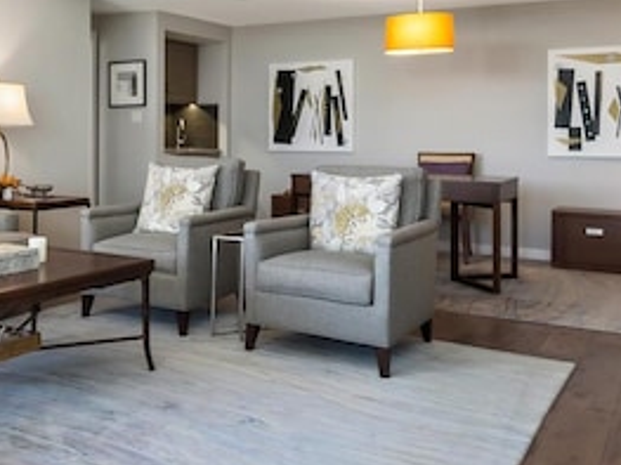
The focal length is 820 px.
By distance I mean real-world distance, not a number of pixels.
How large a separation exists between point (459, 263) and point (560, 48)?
83.0 inches

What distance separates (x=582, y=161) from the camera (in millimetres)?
7378

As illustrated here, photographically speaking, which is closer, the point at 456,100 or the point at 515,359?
the point at 515,359

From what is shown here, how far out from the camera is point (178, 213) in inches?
186

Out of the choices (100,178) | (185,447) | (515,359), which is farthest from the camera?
(100,178)

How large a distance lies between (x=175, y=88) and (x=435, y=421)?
5920 mm

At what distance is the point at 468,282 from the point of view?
6.30 metres

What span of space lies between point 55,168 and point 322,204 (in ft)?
7.95

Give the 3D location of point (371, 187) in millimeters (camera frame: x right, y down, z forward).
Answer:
(291, -242, 4354)

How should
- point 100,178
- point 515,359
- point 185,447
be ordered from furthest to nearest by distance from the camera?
point 100,178 → point 515,359 → point 185,447

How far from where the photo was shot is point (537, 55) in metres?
7.42

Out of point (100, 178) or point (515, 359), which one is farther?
point (100, 178)

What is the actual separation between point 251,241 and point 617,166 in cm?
421

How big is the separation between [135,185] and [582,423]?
486 cm

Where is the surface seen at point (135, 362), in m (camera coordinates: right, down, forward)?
(-0.81, 0.60, 3.78)

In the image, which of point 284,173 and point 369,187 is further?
point 284,173

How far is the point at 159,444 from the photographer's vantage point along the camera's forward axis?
9.37ft

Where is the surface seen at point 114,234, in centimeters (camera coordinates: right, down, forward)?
(-116, 2, 473)

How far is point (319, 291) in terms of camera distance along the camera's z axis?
13.0ft

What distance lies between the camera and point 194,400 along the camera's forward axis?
3.34 meters

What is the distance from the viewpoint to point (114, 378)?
3.52 meters

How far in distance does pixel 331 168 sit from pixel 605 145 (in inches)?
134

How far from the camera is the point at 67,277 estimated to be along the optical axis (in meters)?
3.13
